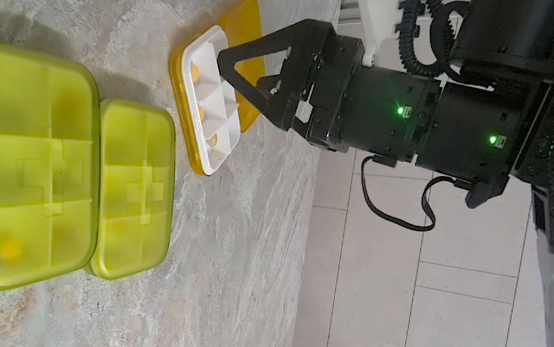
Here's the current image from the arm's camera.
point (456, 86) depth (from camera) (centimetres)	28.9
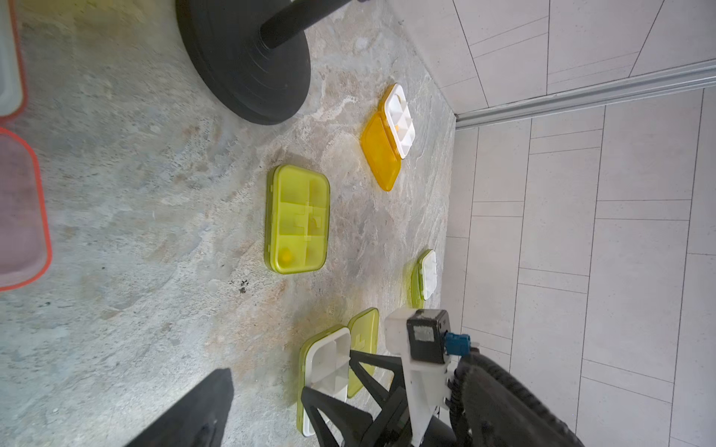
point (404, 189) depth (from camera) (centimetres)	44.3
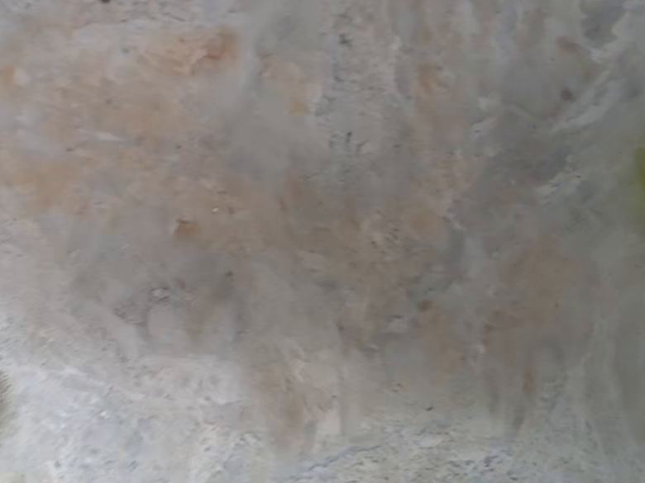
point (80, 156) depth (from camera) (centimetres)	18.3
